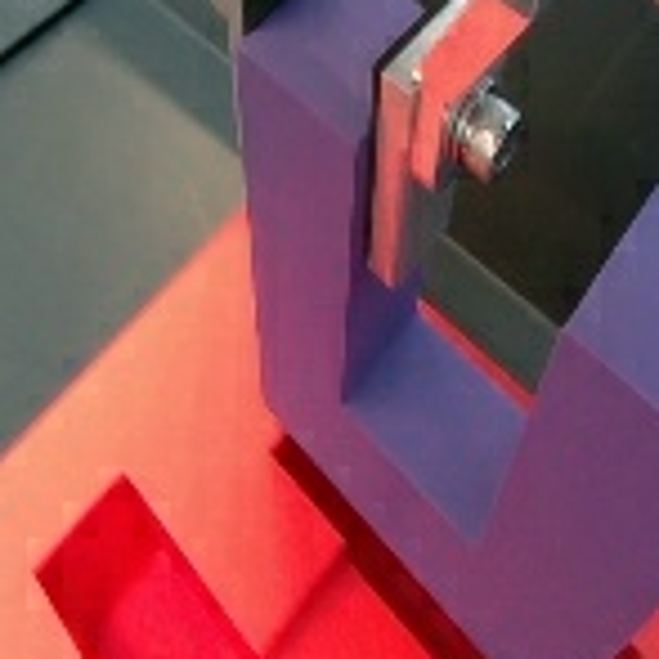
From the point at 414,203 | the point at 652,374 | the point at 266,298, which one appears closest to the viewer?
the point at 652,374

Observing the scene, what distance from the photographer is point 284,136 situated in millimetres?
137

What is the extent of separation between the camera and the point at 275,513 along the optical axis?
204 millimetres

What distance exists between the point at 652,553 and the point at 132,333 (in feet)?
0.56

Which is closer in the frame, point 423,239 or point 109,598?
point 423,239

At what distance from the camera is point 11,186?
0.35 metres

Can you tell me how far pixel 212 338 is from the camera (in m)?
0.23

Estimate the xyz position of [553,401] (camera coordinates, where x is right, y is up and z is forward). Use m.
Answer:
(0.037, -0.009, 0.117)

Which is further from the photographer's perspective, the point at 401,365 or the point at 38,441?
the point at 38,441

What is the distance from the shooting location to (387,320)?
178 mm

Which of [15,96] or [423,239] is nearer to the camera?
[423,239]

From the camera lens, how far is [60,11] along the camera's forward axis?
1.337 ft

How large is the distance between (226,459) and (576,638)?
107mm

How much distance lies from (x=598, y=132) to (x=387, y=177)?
0.15 m

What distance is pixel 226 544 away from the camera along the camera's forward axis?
201 millimetres

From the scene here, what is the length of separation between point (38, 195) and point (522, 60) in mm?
235

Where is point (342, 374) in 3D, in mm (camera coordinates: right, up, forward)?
(3, -8, 172)

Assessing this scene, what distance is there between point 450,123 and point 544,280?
187 millimetres

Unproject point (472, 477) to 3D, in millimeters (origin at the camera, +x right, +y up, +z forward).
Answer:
(35, -27, 172)

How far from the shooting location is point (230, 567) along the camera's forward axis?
19.8 centimetres

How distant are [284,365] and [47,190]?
8.38 inches

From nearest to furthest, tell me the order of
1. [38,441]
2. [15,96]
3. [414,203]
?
1. [414,203]
2. [38,441]
3. [15,96]

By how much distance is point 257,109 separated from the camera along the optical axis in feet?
0.46
